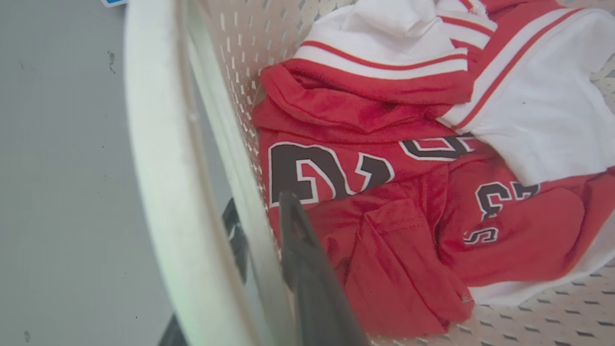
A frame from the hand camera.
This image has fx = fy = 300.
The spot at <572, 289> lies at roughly 23 cm from the camera.
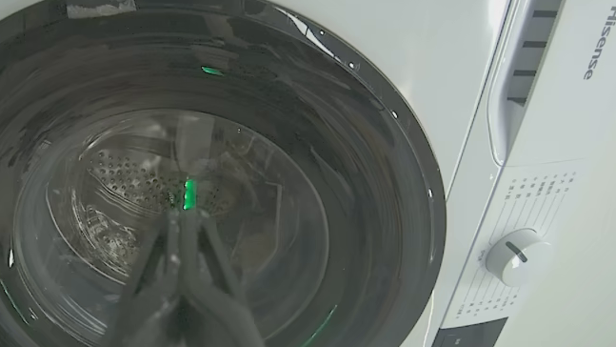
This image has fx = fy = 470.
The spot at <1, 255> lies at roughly 40 cm from the camera.
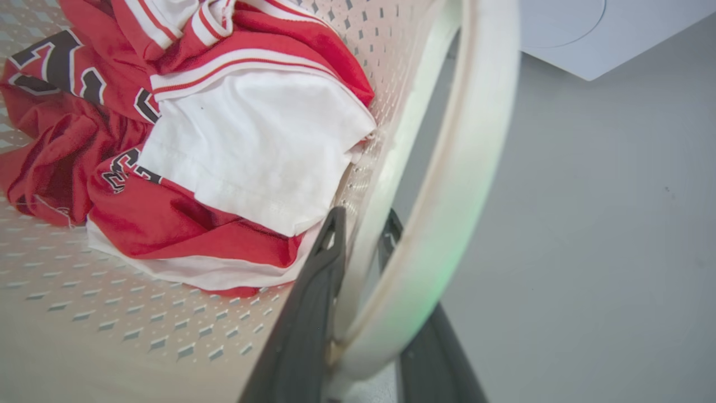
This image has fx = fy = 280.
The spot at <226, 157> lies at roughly 18 cm from the camera.
